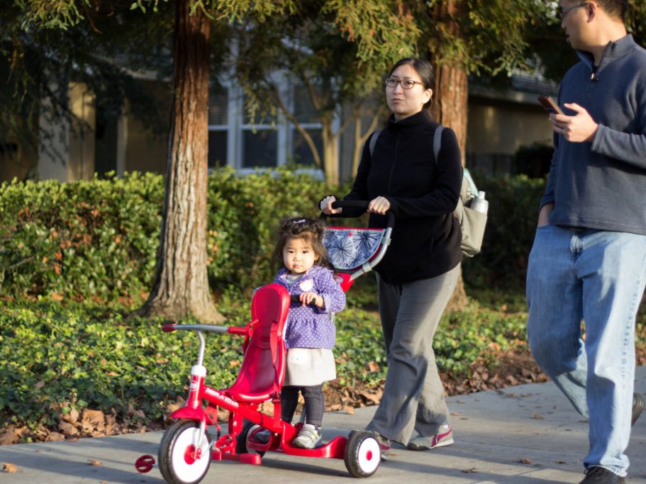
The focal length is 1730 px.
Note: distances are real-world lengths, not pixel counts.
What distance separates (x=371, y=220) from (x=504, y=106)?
104ft

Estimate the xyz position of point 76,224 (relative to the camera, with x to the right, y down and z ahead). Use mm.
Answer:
(-2554, -177, 17892)

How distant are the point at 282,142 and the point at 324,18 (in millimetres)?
19733

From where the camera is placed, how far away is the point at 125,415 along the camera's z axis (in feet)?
34.5

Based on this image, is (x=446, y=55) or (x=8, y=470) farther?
(x=446, y=55)

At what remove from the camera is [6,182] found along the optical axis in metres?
17.7

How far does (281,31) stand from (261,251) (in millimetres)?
3244

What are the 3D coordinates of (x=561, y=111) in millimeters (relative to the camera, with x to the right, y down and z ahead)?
(1028, -561, 7424)

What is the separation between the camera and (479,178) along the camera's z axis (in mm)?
26326

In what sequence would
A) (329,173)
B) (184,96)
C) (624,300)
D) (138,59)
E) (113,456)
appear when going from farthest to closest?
(329,173) → (138,59) → (184,96) → (113,456) → (624,300)

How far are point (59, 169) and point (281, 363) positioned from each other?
83.4ft

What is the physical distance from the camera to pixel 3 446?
9209mm

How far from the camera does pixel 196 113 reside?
15.9m

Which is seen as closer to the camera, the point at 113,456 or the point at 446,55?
the point at 113,456

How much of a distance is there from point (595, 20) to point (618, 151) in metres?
0.64

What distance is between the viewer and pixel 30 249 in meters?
17.4

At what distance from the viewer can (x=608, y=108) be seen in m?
7.25

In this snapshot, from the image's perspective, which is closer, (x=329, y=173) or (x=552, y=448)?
(x=552, y=448)

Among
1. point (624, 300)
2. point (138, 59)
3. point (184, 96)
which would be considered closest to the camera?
point (624, 300)

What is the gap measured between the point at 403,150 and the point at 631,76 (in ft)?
6.37

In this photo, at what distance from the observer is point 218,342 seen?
13800 mm

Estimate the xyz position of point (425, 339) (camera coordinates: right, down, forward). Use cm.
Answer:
(52, 49, 876)

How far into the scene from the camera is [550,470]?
8459mm
